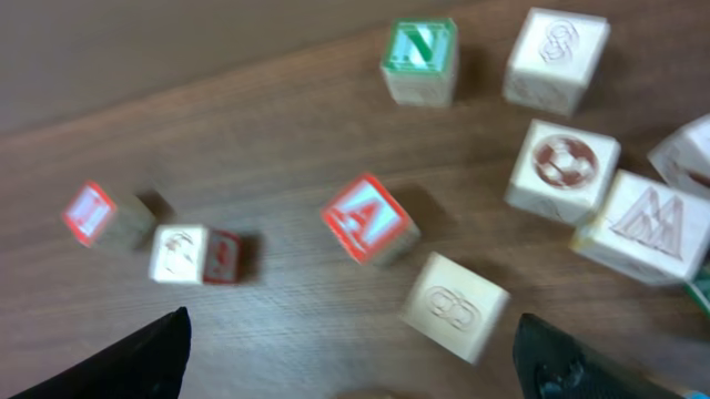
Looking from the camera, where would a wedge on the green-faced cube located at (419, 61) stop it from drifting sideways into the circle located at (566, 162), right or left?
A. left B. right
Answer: B. right
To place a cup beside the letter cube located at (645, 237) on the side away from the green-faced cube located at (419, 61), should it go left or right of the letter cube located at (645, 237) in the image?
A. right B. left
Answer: A. right
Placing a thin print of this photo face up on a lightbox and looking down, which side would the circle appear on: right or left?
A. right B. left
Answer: A. right
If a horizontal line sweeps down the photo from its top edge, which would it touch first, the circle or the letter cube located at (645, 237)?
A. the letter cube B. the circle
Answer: B. the circle
